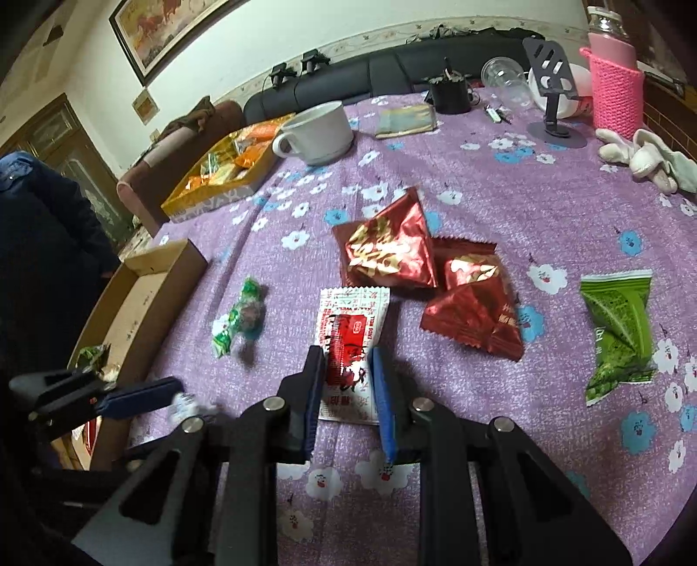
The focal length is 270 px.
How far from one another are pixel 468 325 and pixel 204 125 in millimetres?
1613

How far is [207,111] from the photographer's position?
3.660 feet

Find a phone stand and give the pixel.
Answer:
(551,87)

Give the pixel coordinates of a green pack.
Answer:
(619, 327)

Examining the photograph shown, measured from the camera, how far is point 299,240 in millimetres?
220

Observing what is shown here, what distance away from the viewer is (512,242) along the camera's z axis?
5.74 inches

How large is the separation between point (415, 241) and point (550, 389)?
97mm

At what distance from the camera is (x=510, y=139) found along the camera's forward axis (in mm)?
219

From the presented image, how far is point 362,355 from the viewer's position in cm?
12.1

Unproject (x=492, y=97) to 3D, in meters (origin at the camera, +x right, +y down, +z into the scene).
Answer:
(0.234, -0.303, 0.300)

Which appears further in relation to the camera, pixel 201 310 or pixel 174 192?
pixel 174 192

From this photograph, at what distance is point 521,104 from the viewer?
0.263 metres

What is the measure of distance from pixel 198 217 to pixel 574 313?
445 millimetres

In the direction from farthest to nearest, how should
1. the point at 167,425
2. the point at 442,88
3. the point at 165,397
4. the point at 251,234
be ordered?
the point at 442,88, the point at 251,234, the point at 167,425, the point at 165,397

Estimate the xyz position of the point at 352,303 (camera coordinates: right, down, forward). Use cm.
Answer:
(0.3, 0.9, 13.9)

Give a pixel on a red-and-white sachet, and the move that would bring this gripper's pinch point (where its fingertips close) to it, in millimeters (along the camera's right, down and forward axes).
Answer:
(351, 344), offset (1, -9, -4)

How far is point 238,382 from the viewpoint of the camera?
0.153 meters

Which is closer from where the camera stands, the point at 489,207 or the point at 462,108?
the point at 489,207

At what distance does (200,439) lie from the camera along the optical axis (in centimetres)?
5.8

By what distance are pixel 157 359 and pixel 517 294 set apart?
277 mm
